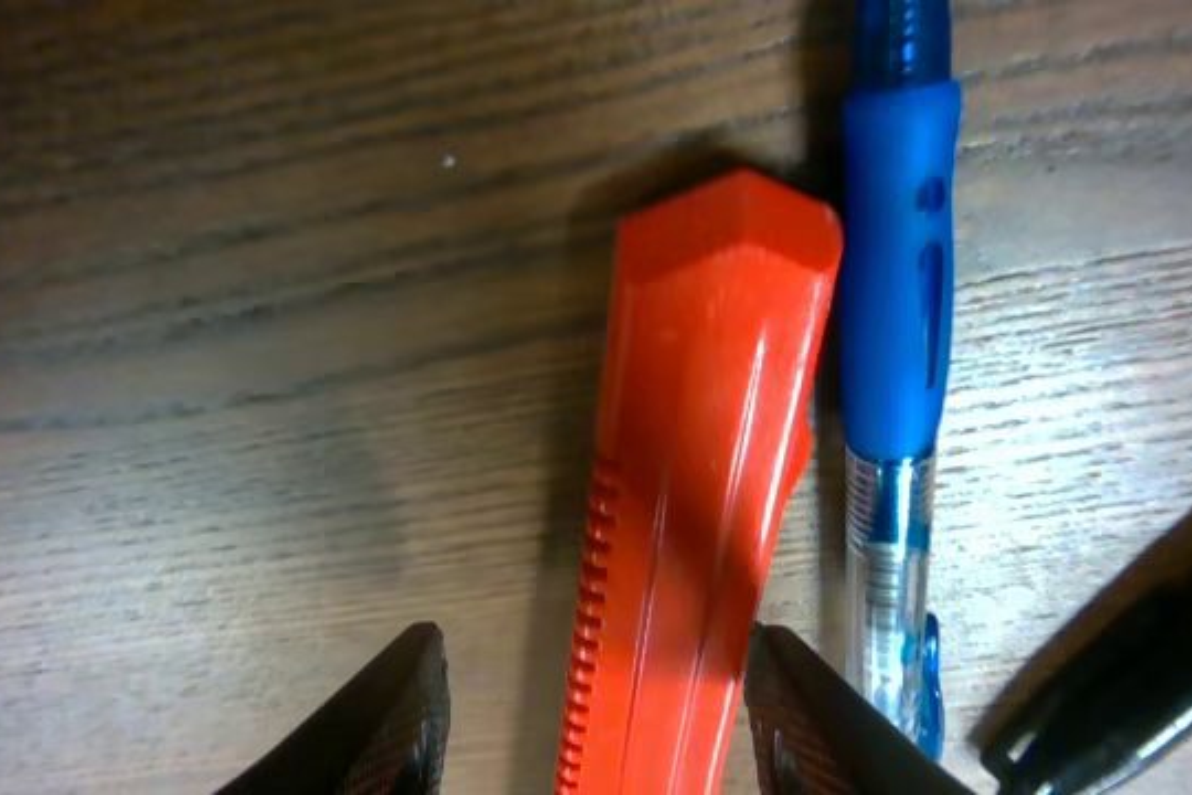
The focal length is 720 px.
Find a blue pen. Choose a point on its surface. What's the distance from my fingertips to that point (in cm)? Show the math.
Where the fingertips would meet: at (599, 658), depth ≈ 9.5 cm
Blue pen: at (903, 100), depth ≈ 6.9 cm
Ahead = object depth - fingertip depth = 6.9 - 9.5 = -2.6 cm
Right of the fingertips ≈ 3.0 cm
Down from the fingertips ≈ -6.4 cm
Total distance = sqrt(ahead^2 + right^2 + down^2) = sqrt((-2.6)^2 + 3.0^2 + (-6.4)^2) = 7.5 cm
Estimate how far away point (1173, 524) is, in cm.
10.0
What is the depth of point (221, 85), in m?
0.08
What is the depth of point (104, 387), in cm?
9.5
